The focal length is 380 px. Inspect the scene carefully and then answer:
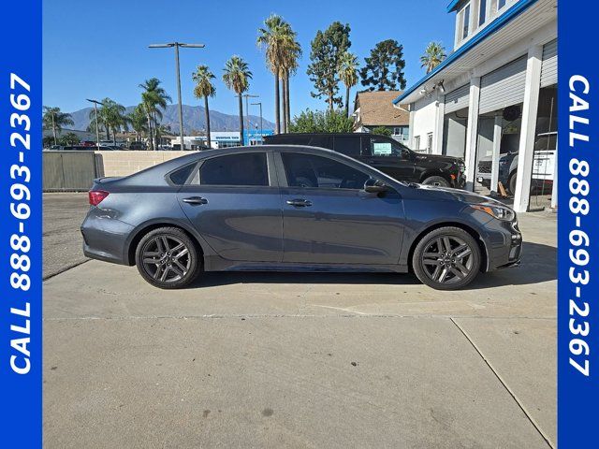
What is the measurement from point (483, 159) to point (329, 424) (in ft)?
50.5

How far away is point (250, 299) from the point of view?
3979 millimetres

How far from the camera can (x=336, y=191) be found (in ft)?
13.5

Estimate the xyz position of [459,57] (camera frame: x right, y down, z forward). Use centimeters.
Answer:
(526, -551, 1242)

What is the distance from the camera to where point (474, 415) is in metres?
2.23

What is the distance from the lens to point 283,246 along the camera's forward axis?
4.14m

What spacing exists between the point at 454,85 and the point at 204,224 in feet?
49.2

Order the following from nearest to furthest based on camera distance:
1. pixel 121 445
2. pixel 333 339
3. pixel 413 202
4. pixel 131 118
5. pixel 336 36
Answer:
pixel 121 445 < pixel 333 339 < pixel 413 202 < pixel 336 36 < pixel 131 118

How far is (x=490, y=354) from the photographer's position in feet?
9.46

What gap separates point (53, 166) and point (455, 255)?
1783cm

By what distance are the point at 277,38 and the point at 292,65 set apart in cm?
238

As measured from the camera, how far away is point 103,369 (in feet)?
8.98

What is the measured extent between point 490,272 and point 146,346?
13.5 feet

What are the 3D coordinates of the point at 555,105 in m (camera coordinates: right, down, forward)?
(9.87, -4.60, 14.53)

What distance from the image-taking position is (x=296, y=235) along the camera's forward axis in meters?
4.10

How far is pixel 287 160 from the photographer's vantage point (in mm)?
4266

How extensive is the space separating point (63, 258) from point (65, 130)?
87.7m

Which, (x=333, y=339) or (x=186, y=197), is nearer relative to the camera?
(x=333, y=339)

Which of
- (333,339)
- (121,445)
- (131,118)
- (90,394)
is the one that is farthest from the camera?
(131,118)

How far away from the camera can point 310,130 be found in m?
29.7

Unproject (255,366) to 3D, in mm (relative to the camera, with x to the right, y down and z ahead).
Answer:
(-318, 1035, 2750)

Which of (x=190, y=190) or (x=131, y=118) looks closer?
(x=190, y=190)

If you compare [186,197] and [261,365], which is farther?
[186,197]
